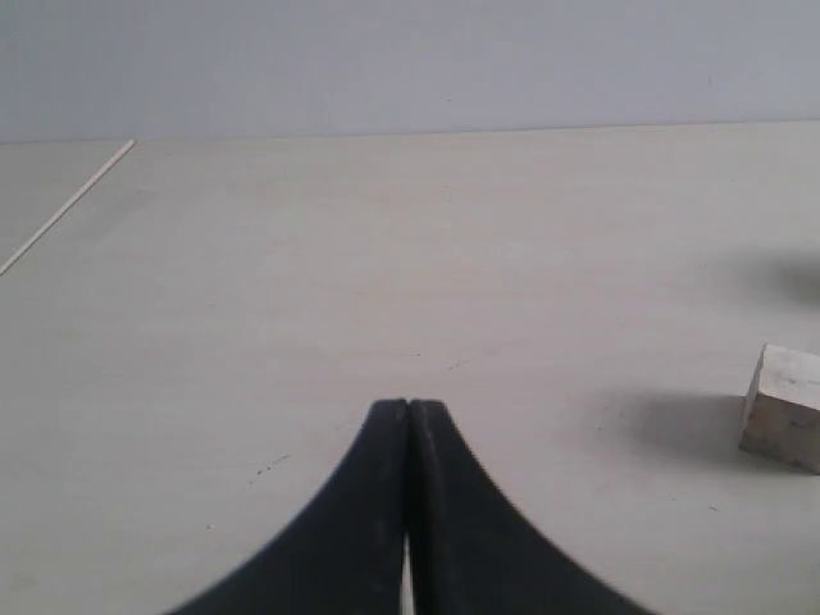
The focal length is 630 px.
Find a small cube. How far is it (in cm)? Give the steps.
Pixel: (782, 413)
Edges: (779, 459), (792, 350)
Size in pixels = √((792 - 779)² + (459 - 350)²) = 110 px
True size ≈ 5.4 cm
Depth = focal length · true size / size in pixels = 630 · 5.4 / 110 = 30.9 cm
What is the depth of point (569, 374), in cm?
37.0
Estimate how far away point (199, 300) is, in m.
0.452
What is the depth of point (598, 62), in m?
0.616
